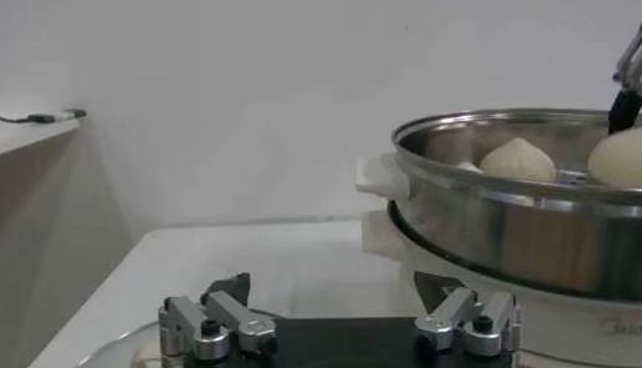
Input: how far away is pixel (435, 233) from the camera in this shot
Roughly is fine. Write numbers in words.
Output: Thirty-two centimetres
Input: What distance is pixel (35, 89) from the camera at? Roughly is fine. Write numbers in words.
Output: Sixty-seven centimetres
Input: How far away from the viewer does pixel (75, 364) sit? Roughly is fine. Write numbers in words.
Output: Forty-two centimetres
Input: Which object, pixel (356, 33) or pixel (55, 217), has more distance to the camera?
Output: Pixel (55, 217)
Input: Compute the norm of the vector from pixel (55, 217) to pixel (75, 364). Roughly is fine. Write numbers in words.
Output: Forty-one centimetres
